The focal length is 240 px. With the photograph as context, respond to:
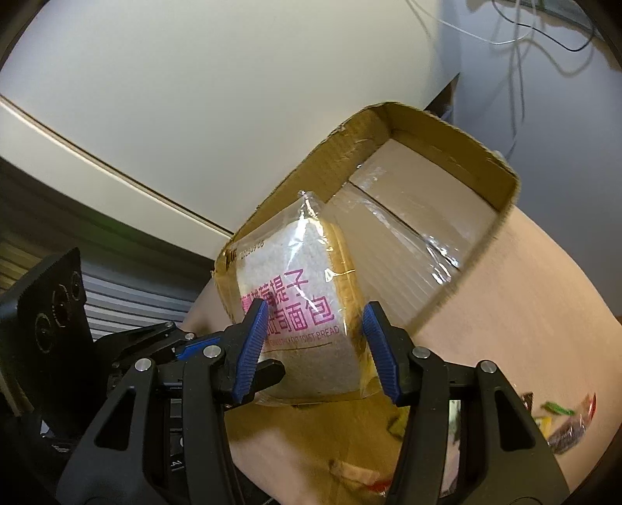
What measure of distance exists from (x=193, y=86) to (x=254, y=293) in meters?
0.185

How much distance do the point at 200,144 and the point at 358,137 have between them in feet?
0.533

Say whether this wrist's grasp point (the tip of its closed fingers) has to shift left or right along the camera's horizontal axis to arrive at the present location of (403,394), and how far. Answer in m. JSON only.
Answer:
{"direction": "right", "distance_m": 0.027}

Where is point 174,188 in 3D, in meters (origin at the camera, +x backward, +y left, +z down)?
(-0.211, 0.140, -0.060)

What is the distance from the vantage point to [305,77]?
22.2 cm

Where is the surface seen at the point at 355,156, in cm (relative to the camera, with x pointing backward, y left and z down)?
(-24.7, -4.7, -9.8)

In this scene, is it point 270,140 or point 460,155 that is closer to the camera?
point 460,155

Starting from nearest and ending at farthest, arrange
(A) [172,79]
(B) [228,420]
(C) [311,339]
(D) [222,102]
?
1. (C) [311,339]
2. (A) [172,79]
3. (D) [222,102]
4. (B) [228,420]

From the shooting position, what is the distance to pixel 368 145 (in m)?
0.246

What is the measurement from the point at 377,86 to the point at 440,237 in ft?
0.824

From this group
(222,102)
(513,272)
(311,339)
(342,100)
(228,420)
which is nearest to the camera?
(311,339)

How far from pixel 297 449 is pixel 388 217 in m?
0.266

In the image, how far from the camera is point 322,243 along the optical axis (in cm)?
11.4

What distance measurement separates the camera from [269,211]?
0.766ft

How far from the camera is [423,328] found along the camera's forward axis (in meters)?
0.188

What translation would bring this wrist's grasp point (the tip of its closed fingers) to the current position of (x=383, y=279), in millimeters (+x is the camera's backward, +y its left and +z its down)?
(-85, -65, -6)

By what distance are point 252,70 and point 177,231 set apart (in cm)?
18.8

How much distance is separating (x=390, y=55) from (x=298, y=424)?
49.6 cm

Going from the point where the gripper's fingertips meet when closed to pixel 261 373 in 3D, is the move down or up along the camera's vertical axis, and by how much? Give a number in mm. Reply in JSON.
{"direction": "down", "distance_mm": 27}

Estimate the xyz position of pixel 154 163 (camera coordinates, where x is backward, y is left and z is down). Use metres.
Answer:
(-0.180, 0.148, -0.078)

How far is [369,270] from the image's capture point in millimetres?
223

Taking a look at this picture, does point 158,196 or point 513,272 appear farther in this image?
point 158,196

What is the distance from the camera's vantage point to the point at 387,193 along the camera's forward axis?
23.5cm

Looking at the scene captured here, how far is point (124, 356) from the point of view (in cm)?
11.5

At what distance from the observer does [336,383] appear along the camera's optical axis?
0.108 metres

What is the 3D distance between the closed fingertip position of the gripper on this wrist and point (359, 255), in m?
0.115

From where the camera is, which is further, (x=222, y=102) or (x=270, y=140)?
(x=270, y=140)
